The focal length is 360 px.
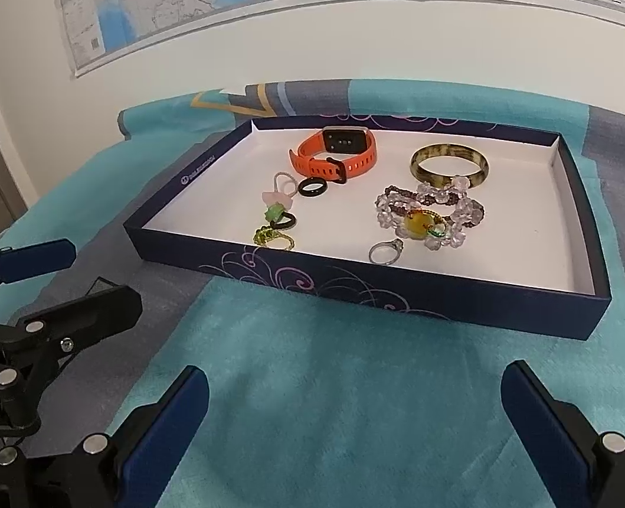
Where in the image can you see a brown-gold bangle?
[448,163]

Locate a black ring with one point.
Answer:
(313, 186)

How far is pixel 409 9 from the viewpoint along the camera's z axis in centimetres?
29.6

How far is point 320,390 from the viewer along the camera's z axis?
0.497 feet

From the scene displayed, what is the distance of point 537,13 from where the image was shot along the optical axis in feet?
0.78

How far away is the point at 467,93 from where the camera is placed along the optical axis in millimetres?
309

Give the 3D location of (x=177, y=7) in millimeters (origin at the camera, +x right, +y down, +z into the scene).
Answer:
(-200, -346, 400)

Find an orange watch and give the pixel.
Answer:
(335, 152)

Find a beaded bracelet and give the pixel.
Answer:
(429, 213)

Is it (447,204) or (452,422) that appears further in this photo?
(447,204)

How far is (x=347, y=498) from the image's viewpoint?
11.2 centimetres

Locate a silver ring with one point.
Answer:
(385,251)

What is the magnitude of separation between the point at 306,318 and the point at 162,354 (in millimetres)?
83

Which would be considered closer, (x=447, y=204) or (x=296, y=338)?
(x=296, y=338)

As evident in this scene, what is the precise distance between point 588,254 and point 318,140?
23.5 centimetres

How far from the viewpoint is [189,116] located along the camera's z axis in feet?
1.58

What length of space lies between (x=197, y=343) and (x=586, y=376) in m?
0.20

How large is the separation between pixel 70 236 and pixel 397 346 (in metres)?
0.33

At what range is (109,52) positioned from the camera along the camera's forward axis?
1.659 ft

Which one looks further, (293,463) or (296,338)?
(296,338)

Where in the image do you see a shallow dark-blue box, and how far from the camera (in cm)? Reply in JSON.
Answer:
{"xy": [594, 314], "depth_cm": 12.2}

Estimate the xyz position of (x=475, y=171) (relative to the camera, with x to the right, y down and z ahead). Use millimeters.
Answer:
(127, -67, 260)

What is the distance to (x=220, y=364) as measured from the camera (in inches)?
6.75
